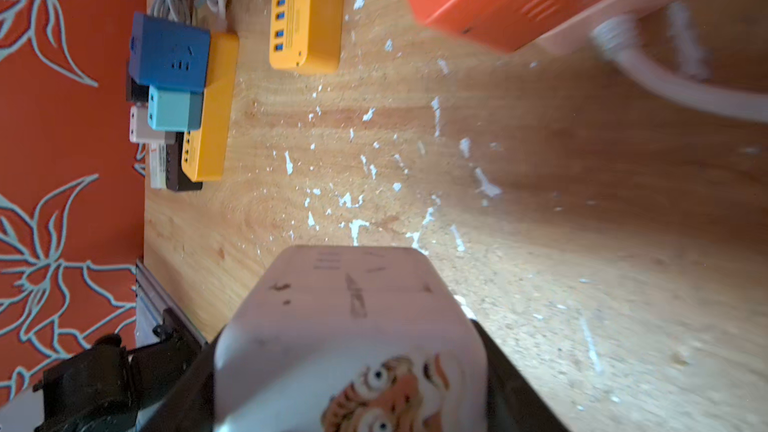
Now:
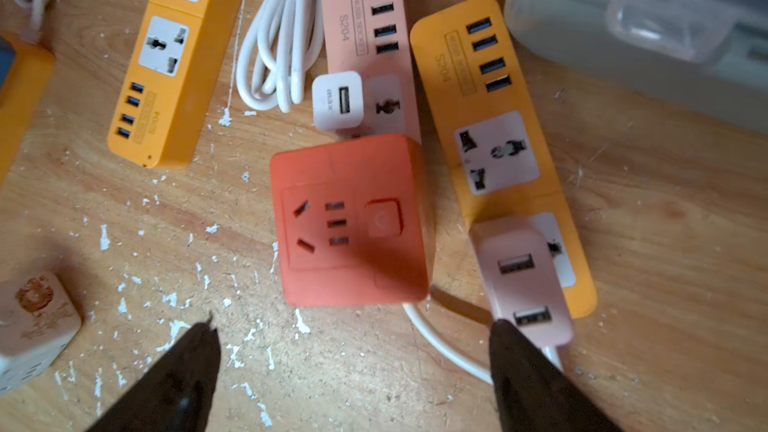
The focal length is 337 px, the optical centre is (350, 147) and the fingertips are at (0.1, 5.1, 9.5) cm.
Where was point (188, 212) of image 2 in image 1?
[345, 109]
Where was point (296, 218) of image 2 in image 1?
out of view
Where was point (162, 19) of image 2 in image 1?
out of view
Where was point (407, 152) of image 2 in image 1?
out of view
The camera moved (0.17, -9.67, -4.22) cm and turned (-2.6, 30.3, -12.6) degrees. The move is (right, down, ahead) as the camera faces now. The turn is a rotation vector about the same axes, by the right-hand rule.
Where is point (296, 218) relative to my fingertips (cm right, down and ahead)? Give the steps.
Match in image 1: out of view, so can't triangulate
Depth by eye: about 13.7 cm
Right of the camera: about -2.2 cm
Down from the camera: about 2.7 cm
Offset = (right, down, depth) - fingertips = (-2.2, 2.7, 13.7) - (0.1, 5.1, 9.5) = (-2.3, -2.4, 4.2) cm
Would closing now pinch that exact spot? no
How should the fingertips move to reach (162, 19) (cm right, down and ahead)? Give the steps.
Match in image 1: out of view, so can't triangulate
Depth by eye: about 23.5 cm
Right of the camera: about -13.1 cm
Down from the camera: about -8.3 cm
Offset = (right, down, depth) - fingertips = (-13.1, -8.3, 23.5) - (0.1, 5.1, 9.5) = (-13.2, -13.4, 14.0) cm
Would closing now pinch that exact spot? no
